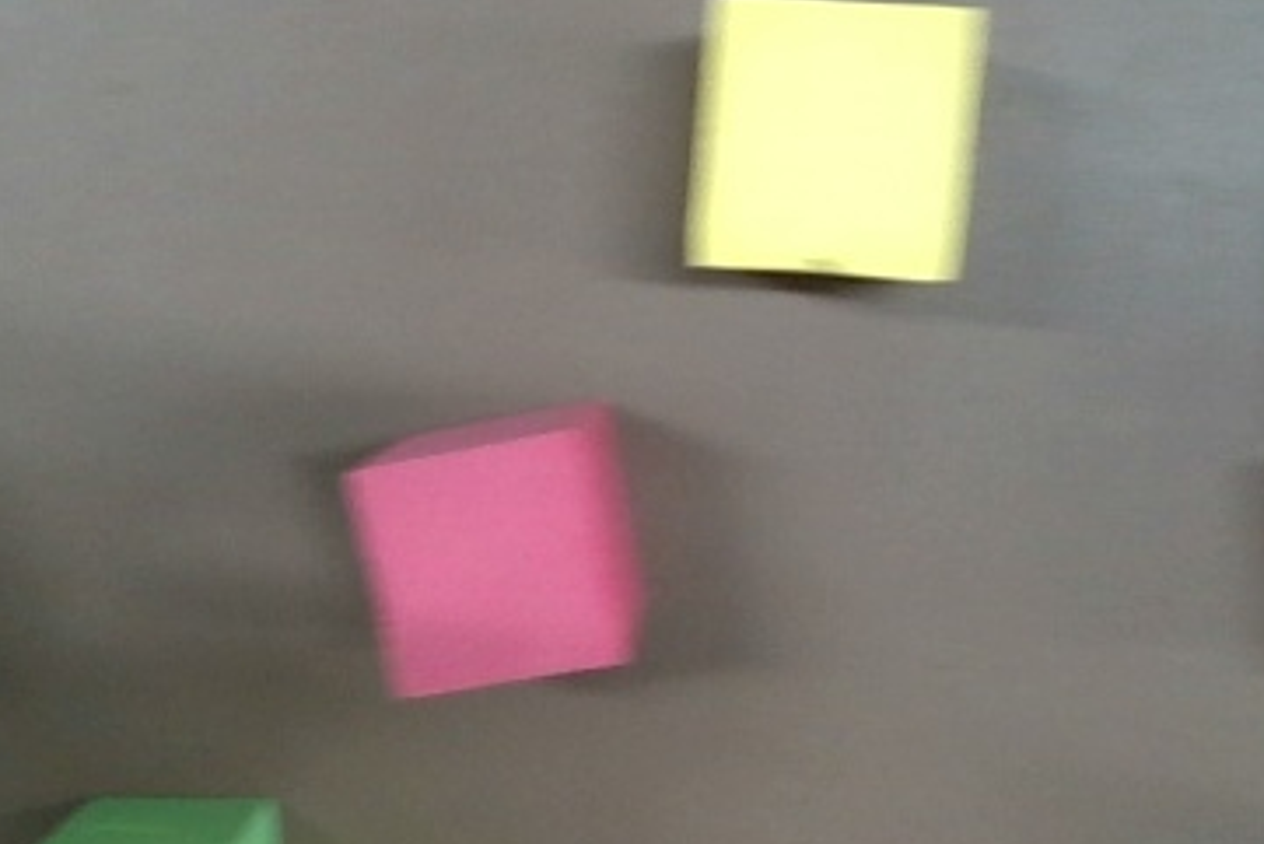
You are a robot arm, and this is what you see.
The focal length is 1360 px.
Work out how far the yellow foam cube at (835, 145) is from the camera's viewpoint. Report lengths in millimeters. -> around 308 mm
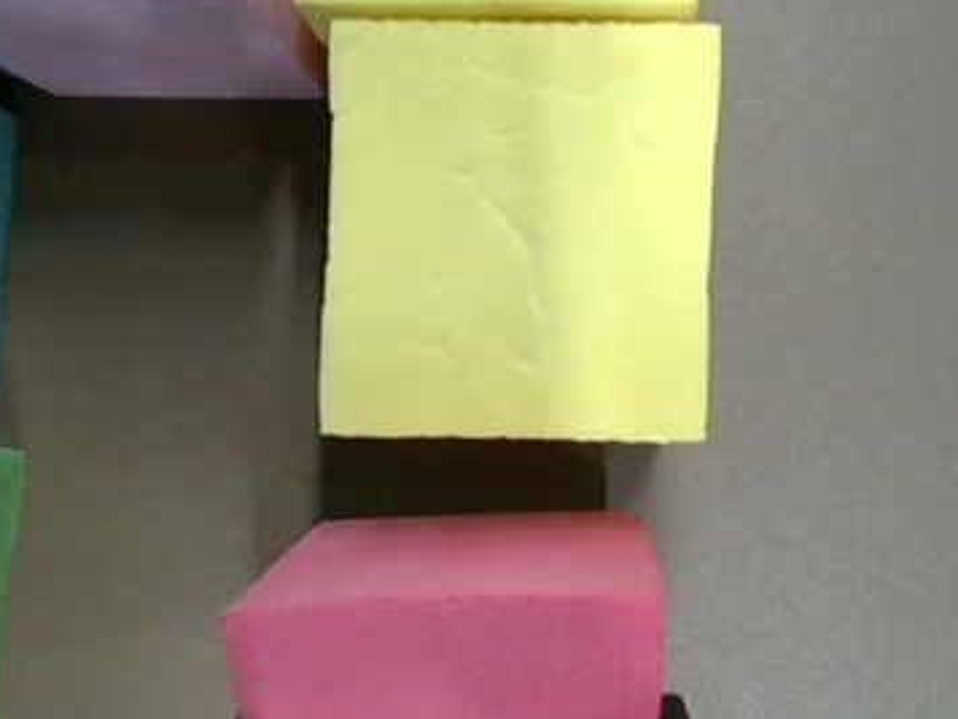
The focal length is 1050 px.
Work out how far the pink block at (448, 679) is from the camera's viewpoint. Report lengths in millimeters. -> around 138 mm
